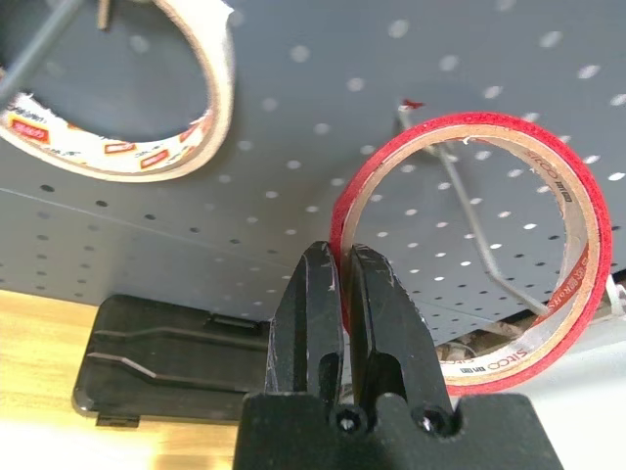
The camera is separated from the metal hook at (490,255) by 25.5 centimeters.
The camera is separated from the point at (428,215) by 21.5 centimeters.
The camera is separated from the point at (392,44) by 13.8 centimeters.
The camera is separated from the point at (471,186) by 20.1 centimeters.
The camera is separated from the point at (582,190) by 12.6 centimeters.
